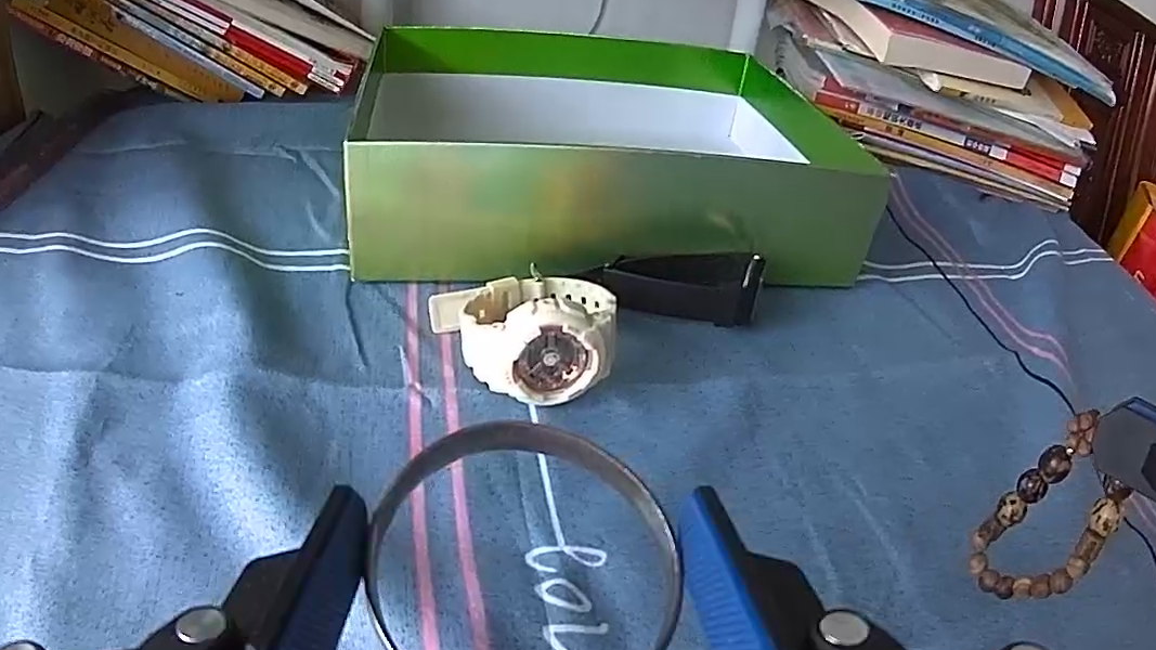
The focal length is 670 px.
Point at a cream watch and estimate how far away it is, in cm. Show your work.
Location: (534, 341)
Endpoints: (460, 341), (614, 341)
Span in pixels = 614 - 460 = 154 px
Physical span: about 5.8 cm
Distance from the camera = focal length * physical span / span in pixels = 670 * 5.8 / 154 = 25.2 cm
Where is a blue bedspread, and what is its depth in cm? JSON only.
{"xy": [114, 390], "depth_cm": 23.9}
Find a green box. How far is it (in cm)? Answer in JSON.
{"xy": [493, 151], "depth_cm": 27.1}
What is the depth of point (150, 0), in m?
0.400
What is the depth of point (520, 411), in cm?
25.6
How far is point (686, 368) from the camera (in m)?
0.282
